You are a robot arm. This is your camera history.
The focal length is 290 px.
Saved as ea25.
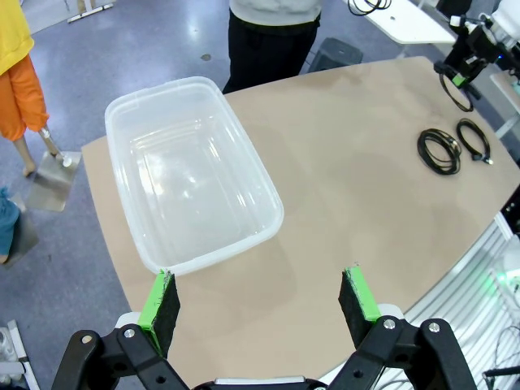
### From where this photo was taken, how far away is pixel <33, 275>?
45.8 in

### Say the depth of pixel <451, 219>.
23.5 in

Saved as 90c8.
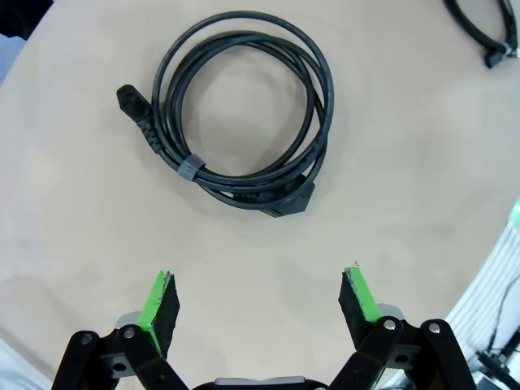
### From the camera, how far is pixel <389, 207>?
10.9 in

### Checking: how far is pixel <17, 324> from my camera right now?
10.3 in

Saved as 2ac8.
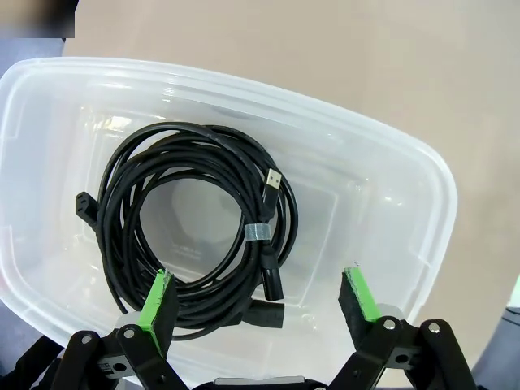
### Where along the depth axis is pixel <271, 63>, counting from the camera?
9.6 in

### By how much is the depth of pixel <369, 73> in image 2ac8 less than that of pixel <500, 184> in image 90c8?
2.1 in

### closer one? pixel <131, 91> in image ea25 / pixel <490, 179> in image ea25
pixel <490, 179> in image ea25

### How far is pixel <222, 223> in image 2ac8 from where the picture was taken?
10.3 in

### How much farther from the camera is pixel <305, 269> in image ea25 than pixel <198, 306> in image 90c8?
8.7 in

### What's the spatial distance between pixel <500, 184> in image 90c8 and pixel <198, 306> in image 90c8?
15.5 in

